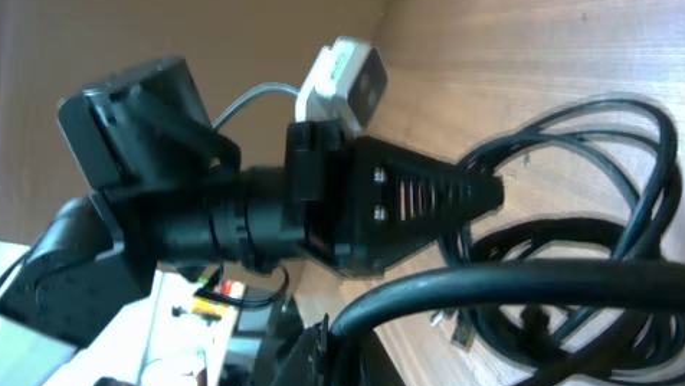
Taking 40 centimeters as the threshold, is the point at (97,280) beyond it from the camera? No
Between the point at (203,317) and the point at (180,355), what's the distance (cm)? 38.7 centimeters
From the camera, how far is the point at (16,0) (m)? 0.718 meters
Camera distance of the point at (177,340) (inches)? 101.5 inches
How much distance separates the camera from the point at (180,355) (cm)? 257.8 centimeters
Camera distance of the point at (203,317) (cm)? 236.5 centimeters
